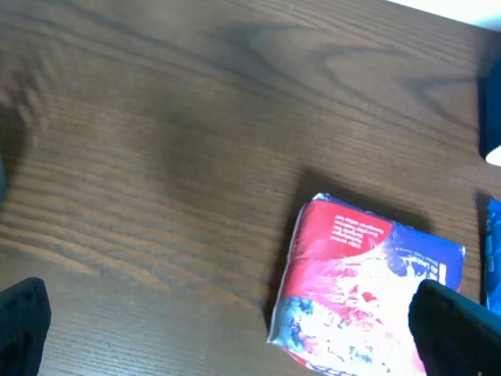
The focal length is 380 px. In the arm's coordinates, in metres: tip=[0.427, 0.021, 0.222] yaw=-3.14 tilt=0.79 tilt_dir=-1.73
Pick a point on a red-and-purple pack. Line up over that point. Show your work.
Red-and-purple pack: pixel (361, 262)
Spot straight below the gripper: (182, 294)
Offset right in the image ≈ 0.127 m
Offset up in the image ≈ 0.023 m
Image right, in the arm's axes = (cos(yaw), sin(yaw)) = (cos(-3.14), sin(-3.14)) = (-1.000, -0.002)
Image up, in the arm's axes = (-sin(yaw), cos(yaw)) = (0.002, -1.000)
Move = offset right · image right + offset up · image up = 0.127 · (-1.000, -0.002) + 0.023 · (0.002, -1.000) = (-0.127, -0.023) m
Goal = tip + move = (0.427, 0.021) + (-0.127, -0.023) = (0.300, -0.002) m
Distance to move = √((-0.127)² + (-0.023)²) = 0.129 m
Lined up before moving (within 0.02 m)? 0.129 ≥ 0.02, so no
